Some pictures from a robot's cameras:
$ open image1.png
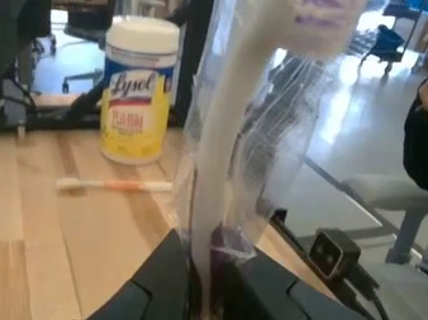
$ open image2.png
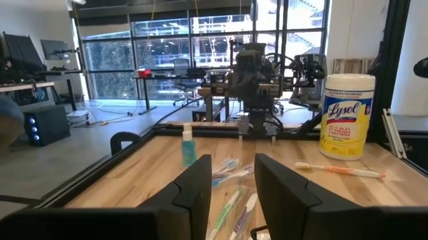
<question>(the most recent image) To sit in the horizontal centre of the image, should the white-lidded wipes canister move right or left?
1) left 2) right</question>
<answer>1</answer>
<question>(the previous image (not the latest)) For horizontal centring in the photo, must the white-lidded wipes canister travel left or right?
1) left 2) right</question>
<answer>2</answer>
